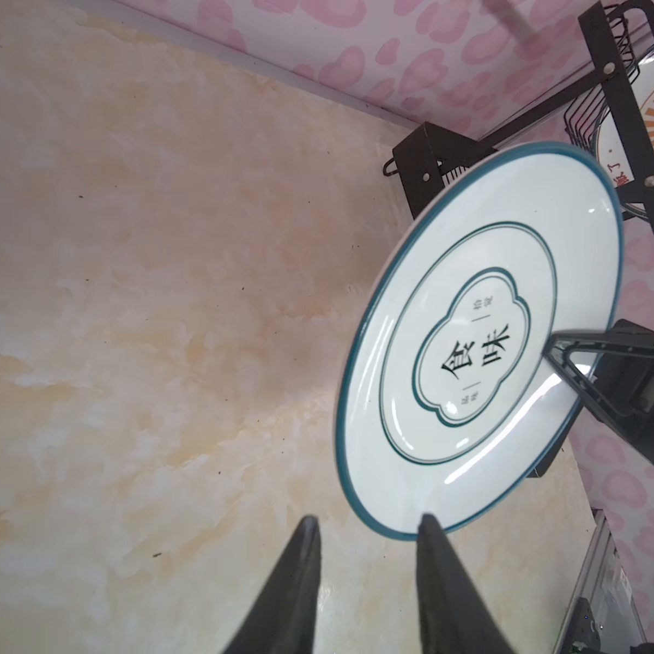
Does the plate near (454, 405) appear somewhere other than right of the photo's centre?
no
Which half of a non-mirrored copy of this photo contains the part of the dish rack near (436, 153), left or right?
right
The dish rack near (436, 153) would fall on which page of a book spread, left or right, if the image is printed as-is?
right
